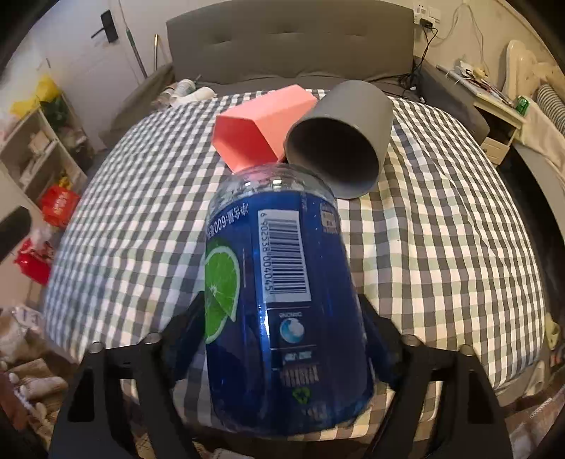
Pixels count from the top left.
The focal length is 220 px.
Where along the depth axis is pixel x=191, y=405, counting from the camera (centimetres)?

Roughly 9.7cm.

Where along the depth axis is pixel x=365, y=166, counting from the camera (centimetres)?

Roughly 15.5cm.

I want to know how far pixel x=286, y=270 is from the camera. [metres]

Roughly 0.071m.

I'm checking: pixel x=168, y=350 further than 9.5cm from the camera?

No.

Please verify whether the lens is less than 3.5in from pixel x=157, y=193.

No.

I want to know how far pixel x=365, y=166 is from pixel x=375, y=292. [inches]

Roughly 3.8in.

